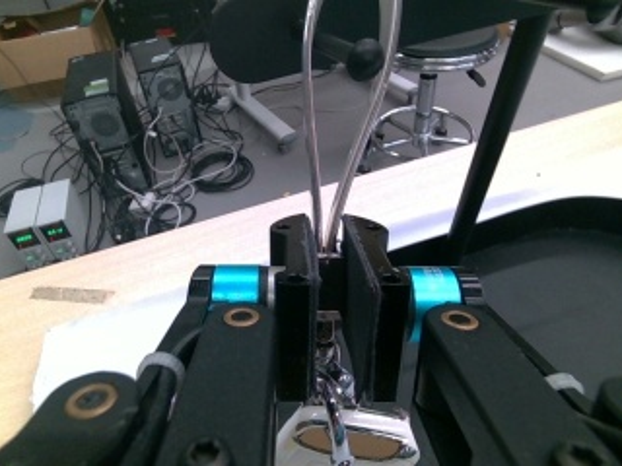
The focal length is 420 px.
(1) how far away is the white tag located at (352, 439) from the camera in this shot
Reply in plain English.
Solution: The white tag located at (352, 439) has a depth from the camera of 3.7 inches.
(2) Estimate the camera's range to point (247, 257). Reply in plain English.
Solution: Point (247, 257) is at a depth of 13.1 inches.
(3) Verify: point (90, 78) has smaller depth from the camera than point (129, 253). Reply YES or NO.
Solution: NO
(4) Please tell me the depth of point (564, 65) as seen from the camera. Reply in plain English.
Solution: From the viewpoint of this photo, point (564, 65) is 77.0 inches away.
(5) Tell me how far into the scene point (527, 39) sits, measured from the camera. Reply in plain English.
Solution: Point (527, 39) lies at roughly 6.6 inches from the camera.
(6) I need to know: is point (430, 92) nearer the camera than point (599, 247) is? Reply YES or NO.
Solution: NO
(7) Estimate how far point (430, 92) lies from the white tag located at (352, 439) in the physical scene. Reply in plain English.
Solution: The direct distance between the white tag located at (352, 439) and point (430, 92) works out to 52.2 inches.
